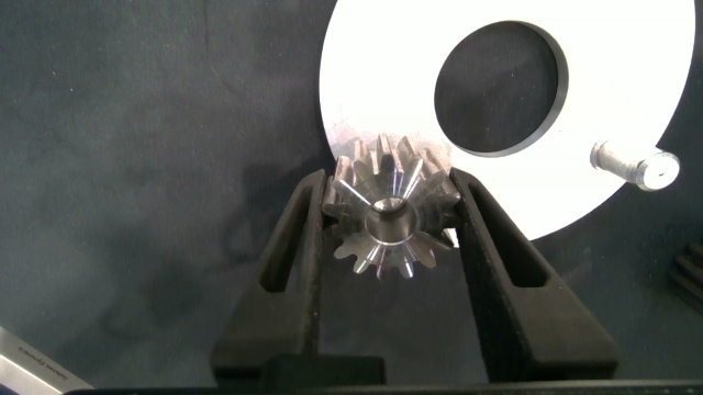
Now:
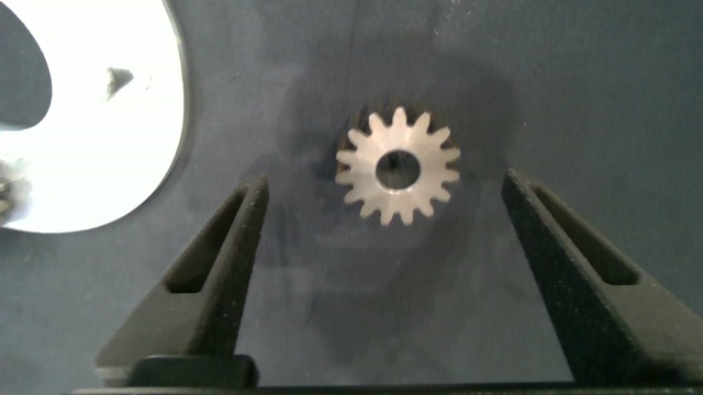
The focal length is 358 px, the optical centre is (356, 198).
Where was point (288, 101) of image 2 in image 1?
[676, 210]
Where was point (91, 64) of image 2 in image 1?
[580, 132]
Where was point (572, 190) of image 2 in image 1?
out of view
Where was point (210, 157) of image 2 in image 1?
[583, 226]
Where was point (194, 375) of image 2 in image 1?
on the gripper
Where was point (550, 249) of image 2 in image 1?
on the gripper
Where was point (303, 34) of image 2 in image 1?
out of view
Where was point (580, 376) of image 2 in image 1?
on the gripper
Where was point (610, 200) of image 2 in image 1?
out of view
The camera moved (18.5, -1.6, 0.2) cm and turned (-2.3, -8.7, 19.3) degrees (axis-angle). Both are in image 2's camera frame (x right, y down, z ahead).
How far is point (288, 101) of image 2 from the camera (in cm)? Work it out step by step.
In image 1: (676, 210)
Lens distortion: small
Without the rotation = (676, 210) rotated by (2.3, 8.7, -19.3) degrees = (772, 61)
Parallax in x = 772 - 288 = 484 px
Pixels from centre = 772 - 356 = 416 px
Depth = (focal length * move right - pixels from centre * move ahead) / parallax = (358 * 18.5 - 416 * 0.2) / 484 = (6623 - 83.2) / 484 = 6539.8 / 484 = 13.5 cm
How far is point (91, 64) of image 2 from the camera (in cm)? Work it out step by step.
In image 1: (580, 132)
Lens distortion: small
Without the rotation = (580, 132) rotated by (2.3, 8.7, -19.3) degrees = (624, 20)
Parallax in x = 624 - 91 = 533 px
Pixels from centre = 624 - 356 = 268 px
Depth = (focal length * move right - pixels from centre * move ahead) / parallax = (358 * 18.5 - 268 * 0.2) / 533 = (6623 - 53.6) / 533 = 6569.4 / 533 = 12.3 cm
